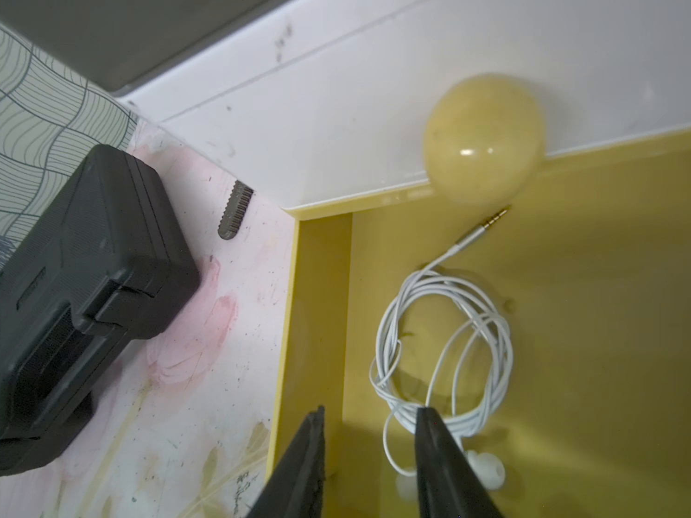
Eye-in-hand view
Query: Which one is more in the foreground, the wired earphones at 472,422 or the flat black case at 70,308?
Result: the wired earphones
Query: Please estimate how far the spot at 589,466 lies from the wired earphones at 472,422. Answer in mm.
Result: ~47 millimeters
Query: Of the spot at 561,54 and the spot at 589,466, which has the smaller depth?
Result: the spot at 561,54
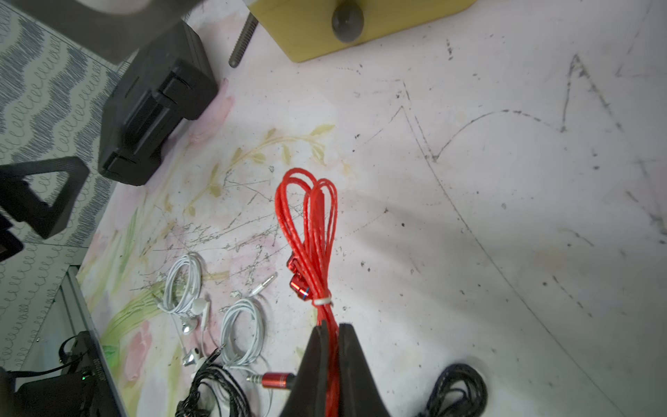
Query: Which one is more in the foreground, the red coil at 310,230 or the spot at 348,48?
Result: the red coil at 310,230
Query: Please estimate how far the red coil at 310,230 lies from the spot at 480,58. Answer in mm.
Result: ~181 millimeters
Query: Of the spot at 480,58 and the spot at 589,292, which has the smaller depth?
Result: the spot at 589,292
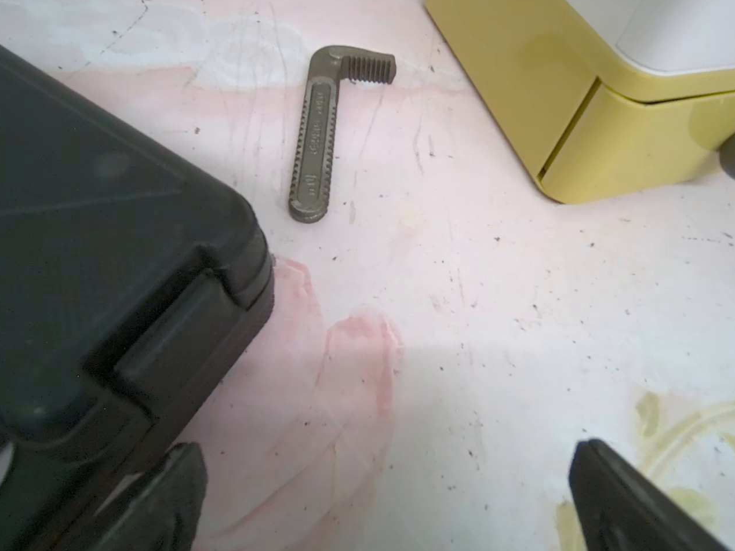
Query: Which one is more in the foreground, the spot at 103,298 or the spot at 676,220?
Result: the spot at 103,298
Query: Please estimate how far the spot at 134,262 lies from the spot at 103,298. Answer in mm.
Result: ~10 millimeters
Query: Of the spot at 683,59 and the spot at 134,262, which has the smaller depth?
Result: the spot at 134,262
